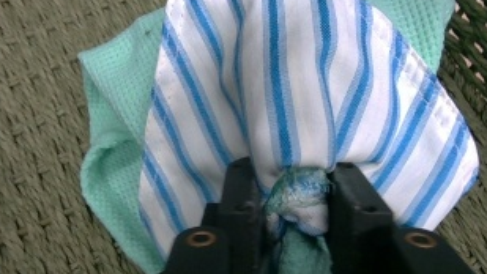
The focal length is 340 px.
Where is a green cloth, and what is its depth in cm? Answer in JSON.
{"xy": [118, 63], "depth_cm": 12.6}
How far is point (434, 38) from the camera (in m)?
0.116
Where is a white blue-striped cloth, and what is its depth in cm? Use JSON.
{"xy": [295, 87], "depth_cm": 9.0}
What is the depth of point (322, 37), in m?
0.094
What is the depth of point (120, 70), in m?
0.125
